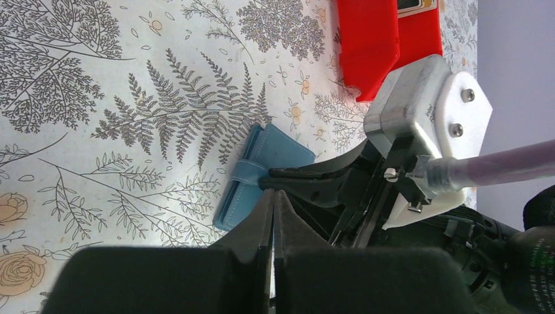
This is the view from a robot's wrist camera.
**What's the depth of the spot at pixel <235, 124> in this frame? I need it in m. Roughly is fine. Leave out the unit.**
0.26

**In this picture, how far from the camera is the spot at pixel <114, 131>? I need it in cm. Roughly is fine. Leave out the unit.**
20

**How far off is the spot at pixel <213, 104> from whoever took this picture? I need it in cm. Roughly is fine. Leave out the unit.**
25

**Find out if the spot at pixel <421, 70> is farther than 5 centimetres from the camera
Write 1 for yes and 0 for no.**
1

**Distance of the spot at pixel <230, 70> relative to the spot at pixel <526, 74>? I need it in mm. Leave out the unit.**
737

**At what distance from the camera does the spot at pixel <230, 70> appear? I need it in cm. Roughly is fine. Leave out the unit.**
26

